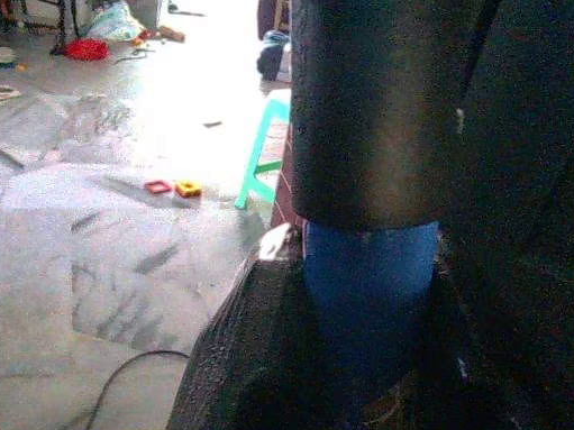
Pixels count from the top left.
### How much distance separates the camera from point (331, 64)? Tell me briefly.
Roughly 59 millimeters.

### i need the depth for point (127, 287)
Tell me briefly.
It's 1219 millimeters away.

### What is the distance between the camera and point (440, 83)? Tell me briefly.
Approximately 59 millimeters.

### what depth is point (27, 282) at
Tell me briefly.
1186 millimeters from the camera.

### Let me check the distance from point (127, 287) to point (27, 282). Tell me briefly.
It's about 236 millimeters.

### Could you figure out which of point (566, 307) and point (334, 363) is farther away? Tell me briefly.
Point (566, 307).

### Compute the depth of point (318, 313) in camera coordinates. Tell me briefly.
Depth: 71 millimeters.

